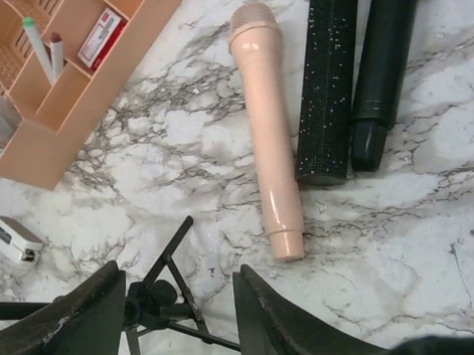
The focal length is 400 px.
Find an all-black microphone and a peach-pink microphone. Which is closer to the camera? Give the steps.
All-black microphone: pixel (392, 13), depth ~ 28.7 cm
Peach-pink microphone: pixel (256, 36), depth ~ 34.1 cm
Depths: 28.7 < 34.1
Closer: all-black microphone
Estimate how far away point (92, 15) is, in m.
0.48
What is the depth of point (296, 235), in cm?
31.0
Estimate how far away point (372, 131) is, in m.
0.29
